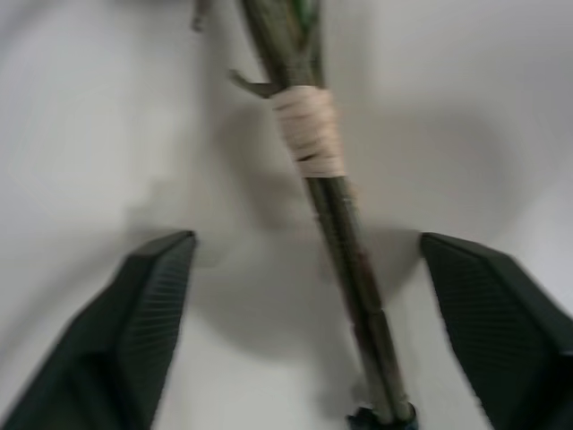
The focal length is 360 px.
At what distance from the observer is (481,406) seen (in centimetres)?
7.7

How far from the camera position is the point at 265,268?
0.11 m

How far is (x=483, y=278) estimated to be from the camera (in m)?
0.07

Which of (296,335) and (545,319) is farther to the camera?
(296,335)

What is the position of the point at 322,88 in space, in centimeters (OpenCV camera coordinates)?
(0.9, -3.0, 8.3)

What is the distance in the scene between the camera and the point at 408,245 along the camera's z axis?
104 millimetres

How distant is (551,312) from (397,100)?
0.208ft

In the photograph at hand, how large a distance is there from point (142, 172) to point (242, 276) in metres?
0.04

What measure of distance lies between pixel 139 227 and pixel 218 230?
2.5 centimetres

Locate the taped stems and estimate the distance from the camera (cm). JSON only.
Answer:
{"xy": [336, 223], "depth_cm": 9.0}

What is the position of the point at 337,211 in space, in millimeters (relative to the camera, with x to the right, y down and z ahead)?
(13, -1, 90)

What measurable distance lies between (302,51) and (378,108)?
0.03m

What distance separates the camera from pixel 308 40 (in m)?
0.08

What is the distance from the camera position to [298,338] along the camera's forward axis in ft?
0.36

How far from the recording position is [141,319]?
0.07 m

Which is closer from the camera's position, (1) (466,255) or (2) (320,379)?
(1) (466,255)

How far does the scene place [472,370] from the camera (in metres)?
0.08
